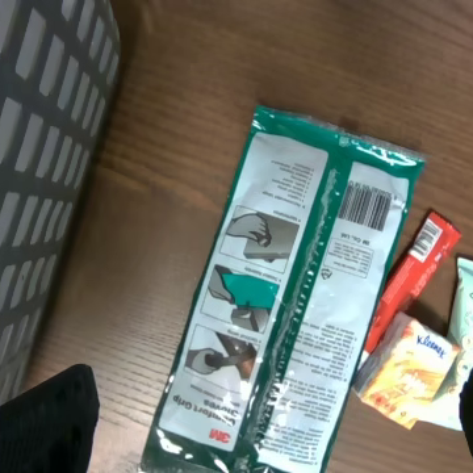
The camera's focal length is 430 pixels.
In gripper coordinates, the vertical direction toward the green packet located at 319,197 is down.
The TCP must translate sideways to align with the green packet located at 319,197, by 32 millimeters to the right.
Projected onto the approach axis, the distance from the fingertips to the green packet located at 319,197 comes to 235 millimeters.
